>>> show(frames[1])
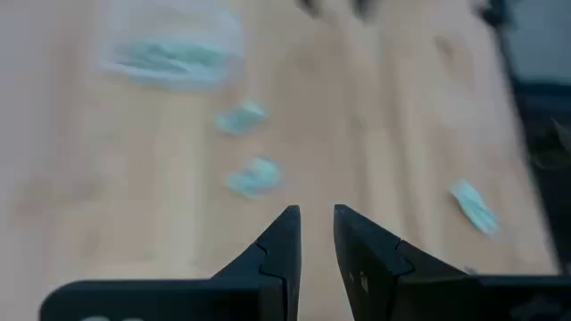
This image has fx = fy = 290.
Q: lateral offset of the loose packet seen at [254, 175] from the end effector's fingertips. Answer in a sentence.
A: It's 4.9 cm to the left.
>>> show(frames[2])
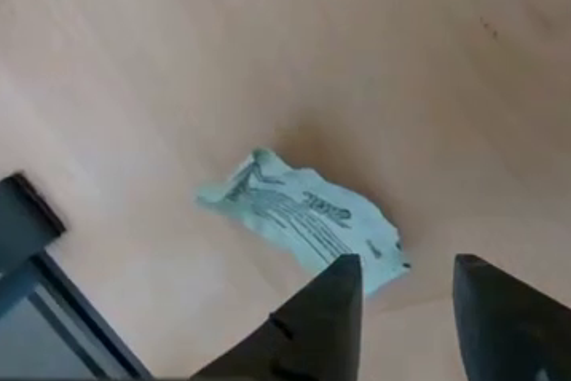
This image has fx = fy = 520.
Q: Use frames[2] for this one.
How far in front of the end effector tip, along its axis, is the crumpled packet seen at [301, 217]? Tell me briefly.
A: Around 2.7 cm forward.
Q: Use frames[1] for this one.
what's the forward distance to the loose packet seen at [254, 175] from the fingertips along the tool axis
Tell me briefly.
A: 21.2 cm ahead.
